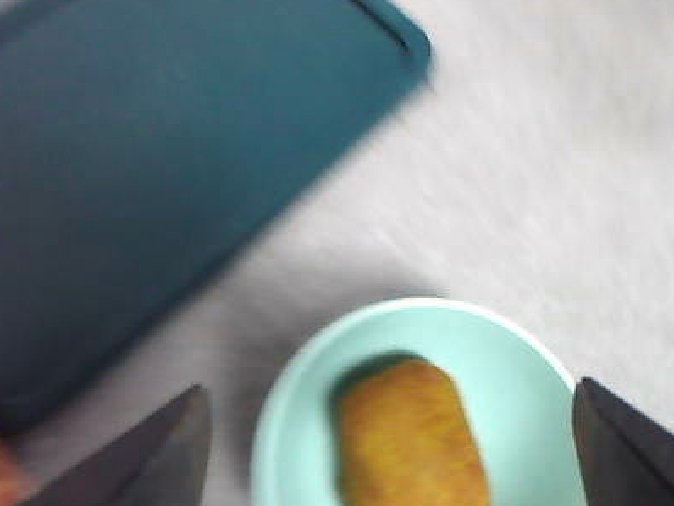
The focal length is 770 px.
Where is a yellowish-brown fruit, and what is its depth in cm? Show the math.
Location: (414, 481)
Edge pixels: (340, 486), (473, 441)
Apparent size = sqrt((473 - 340)**2 + (486 - 441)**2) = 140 px
Real size ~ 5.1 cm
Distance from the camera = focal length * real size / apparent size = 770 * 5.1 / 140 = 28.0 cm
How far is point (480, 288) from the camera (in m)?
0.350
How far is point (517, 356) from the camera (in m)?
0.296
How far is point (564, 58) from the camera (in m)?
0.408
